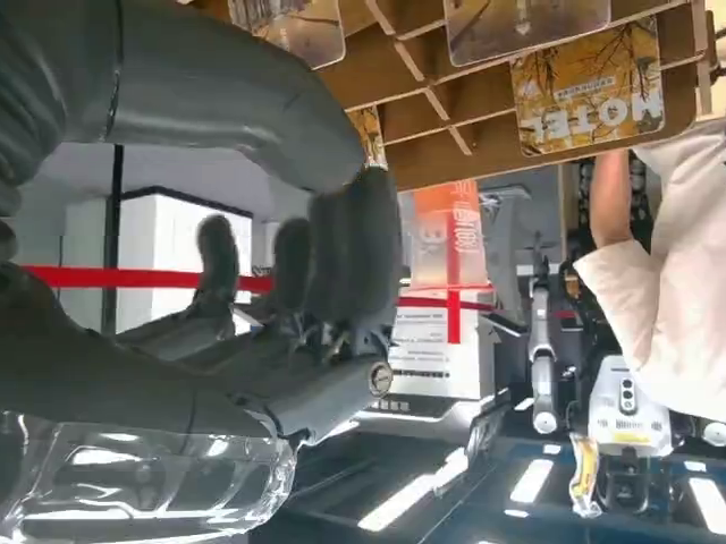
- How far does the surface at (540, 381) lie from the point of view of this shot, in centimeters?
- 217.8 cm.
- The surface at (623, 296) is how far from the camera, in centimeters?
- Somewhere near 87.9 cm.
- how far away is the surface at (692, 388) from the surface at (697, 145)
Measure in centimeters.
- approx 40.5 cm
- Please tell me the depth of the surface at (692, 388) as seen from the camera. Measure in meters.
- I'd estimate 0.831 m.
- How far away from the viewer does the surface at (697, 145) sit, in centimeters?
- 80.8 cm from the camera.
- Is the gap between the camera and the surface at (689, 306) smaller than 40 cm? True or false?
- False
